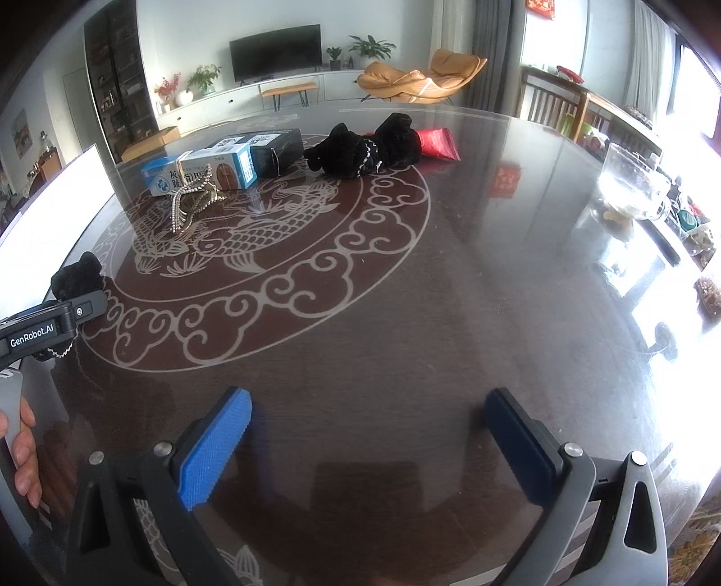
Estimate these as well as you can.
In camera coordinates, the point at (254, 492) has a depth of 0.087 meters.
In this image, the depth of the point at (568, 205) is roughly 0.219 meters.
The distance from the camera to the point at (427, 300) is 0.143 meters.
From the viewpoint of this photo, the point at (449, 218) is 0.187 meters away.
